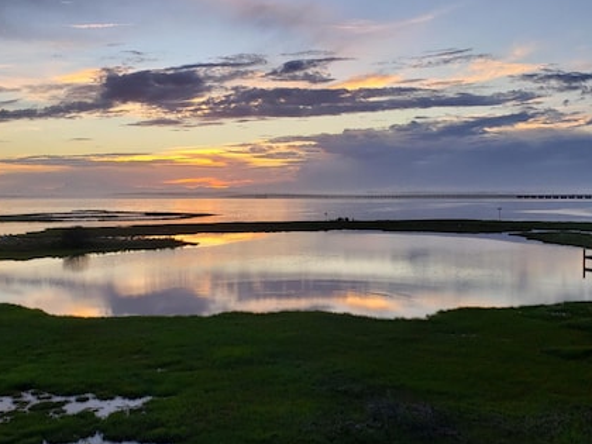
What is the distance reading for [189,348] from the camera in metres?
17.8

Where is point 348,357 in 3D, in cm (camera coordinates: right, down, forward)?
(139, 357, 1678)

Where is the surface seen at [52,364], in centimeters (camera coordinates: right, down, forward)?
(-622, 365, 1633)

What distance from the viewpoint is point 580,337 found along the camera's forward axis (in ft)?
63.5

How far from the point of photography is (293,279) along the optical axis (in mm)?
37319

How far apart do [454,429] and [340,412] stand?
7.19 feet

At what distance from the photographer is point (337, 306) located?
28291 mm

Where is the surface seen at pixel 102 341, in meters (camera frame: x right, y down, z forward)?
(-5.82, 3.61, 19.17)

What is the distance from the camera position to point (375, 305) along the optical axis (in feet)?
94.1

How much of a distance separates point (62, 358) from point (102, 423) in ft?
18.7

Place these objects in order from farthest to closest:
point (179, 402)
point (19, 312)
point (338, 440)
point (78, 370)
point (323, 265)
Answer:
point (323, 265), point (19, 312), point (78, 370), point (179, 402), point (338, 440)

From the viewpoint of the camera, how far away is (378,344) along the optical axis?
720 inches

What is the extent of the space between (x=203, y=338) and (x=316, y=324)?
423cm

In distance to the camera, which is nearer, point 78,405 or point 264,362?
point 78,405

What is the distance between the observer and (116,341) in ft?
62.8

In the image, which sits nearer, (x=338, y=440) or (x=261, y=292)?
(x=338, y=440)

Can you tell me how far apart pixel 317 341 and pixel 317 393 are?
5.22m

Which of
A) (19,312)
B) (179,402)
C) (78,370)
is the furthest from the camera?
(19,312)

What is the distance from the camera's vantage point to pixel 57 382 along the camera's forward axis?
14.6m

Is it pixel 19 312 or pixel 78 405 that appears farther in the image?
pixel 19 312

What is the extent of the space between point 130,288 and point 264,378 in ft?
72.6

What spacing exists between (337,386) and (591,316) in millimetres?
13464

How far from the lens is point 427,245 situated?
61.8 m
